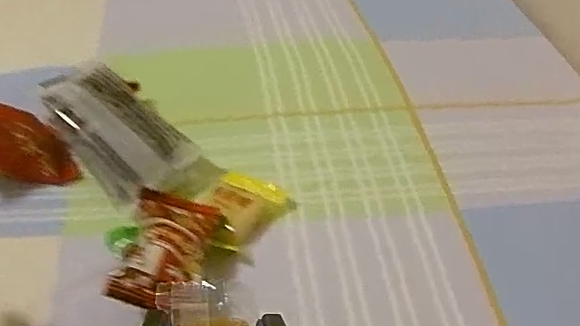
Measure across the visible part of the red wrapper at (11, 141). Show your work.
Actual size ~ 3.3 cm
Edges: (3, 175), (19, 109)
Apparent size = sqrt((19 - 3)**2 + (175 - 109)**2) = 68 px
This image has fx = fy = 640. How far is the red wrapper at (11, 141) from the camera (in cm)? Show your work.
Depth = focal length * actual size / apparent size = 640 * 3.3 / 68 = 31.1 cm
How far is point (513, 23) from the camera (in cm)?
38.4
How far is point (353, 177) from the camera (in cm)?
28.9
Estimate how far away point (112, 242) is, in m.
0.252
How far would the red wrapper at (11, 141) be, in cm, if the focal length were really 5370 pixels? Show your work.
Depth = focal length * actual size / apparent size = 5370 * 3.3 / 68 = 260.6 cm
